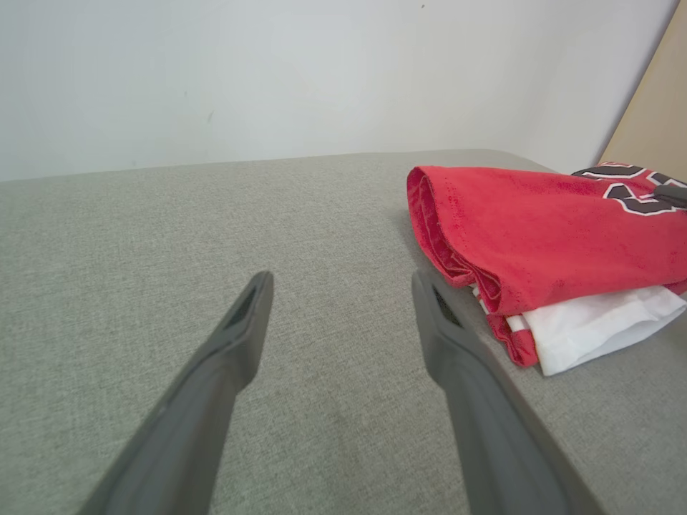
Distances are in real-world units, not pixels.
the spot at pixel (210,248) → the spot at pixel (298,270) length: 6.0 cm
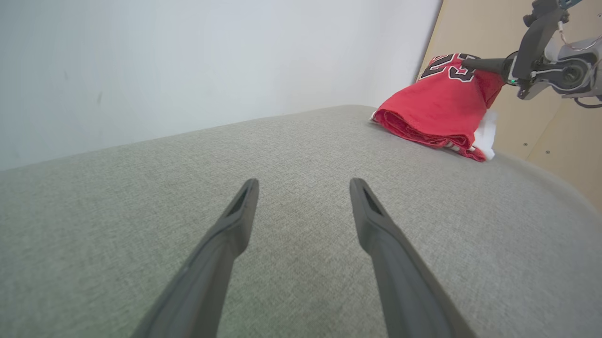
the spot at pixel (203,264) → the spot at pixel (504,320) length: 15.0 cm
